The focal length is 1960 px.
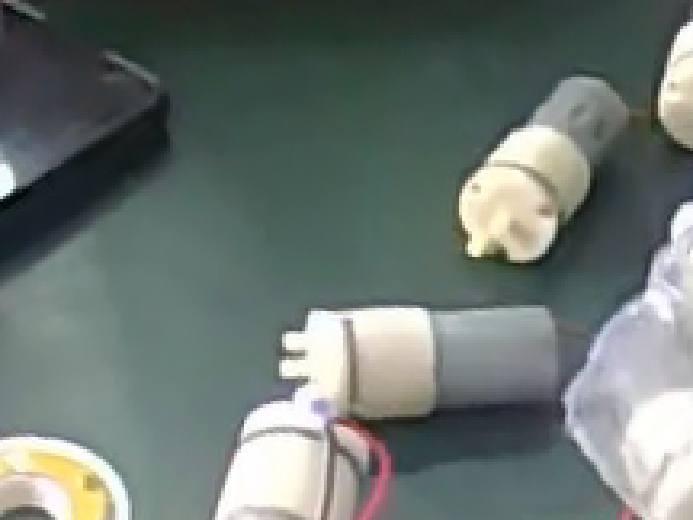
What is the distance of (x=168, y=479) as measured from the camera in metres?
0.453

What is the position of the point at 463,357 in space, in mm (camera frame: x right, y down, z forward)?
(28, 24, 469)

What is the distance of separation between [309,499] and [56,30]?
209 millimetres

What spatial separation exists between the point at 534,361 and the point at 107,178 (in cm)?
14.1

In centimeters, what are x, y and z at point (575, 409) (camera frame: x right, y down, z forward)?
(4.4, 2.9, 37.7)

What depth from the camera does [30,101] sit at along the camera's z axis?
1.836 feet

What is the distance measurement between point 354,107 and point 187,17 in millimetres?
64

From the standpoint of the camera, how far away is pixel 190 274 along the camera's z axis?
522mm

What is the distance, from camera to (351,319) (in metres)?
0.469

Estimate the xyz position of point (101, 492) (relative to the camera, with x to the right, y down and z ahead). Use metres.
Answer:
(-0.057, 0.054, 0.451)

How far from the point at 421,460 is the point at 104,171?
135 millimetres

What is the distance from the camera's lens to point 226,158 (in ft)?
1.816

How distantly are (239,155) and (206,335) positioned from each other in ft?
0.240

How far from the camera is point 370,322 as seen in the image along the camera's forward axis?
471 millimetres

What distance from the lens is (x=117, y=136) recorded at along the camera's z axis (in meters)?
0.552

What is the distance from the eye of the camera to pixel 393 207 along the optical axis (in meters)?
0.537

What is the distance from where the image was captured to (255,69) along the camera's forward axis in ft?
1.915
